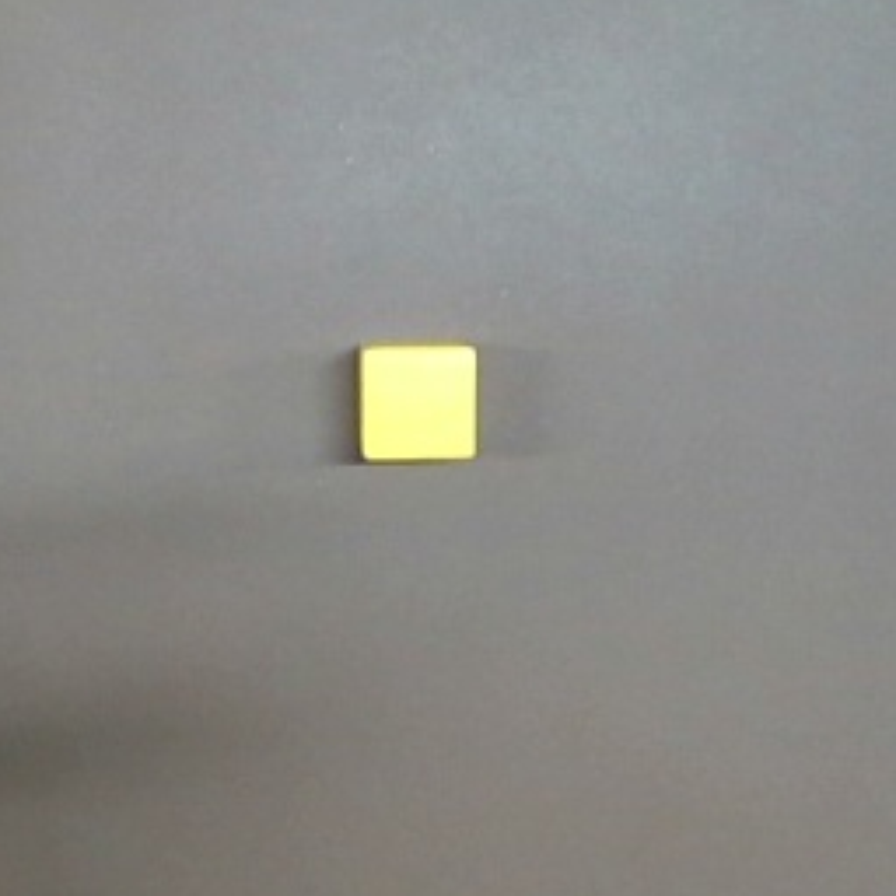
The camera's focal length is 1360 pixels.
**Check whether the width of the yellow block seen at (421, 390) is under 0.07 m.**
Yes

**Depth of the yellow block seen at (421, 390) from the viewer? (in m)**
~0.631 m

